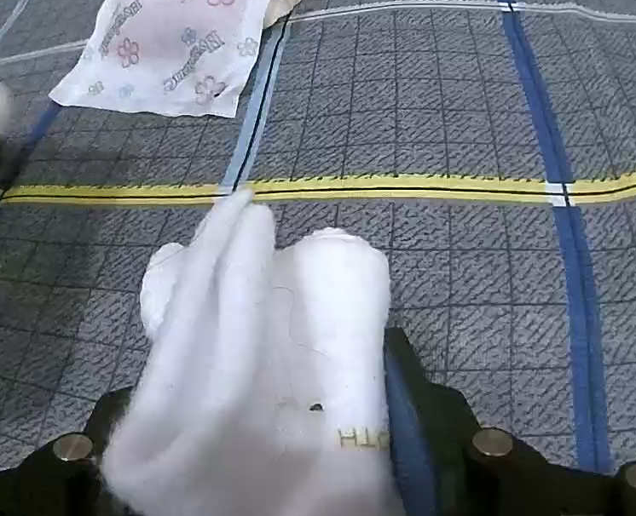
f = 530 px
Which is nearer to us in this shot, the point at (x=66, y=171) or the point at (x=598, y=465)?
A: the point at (x=598, y=465) B: the point at (x=66, y=171)
A

How far is the point at (x=338, y=174) from where the picture was taken?
A: 16.1 cm B: 23.2 cm
A

Tell me how far into the scene the point at (x=66, y=341) sits, measured from the camera.
A: 14.0 cm B: 7.4 cm
A

distance the point at (x=539, y=111) and the point at (x=66, y=171)
A: 17.6 cm B: 4.4 cm C: 8.8 cm D: 2.2 cm
A

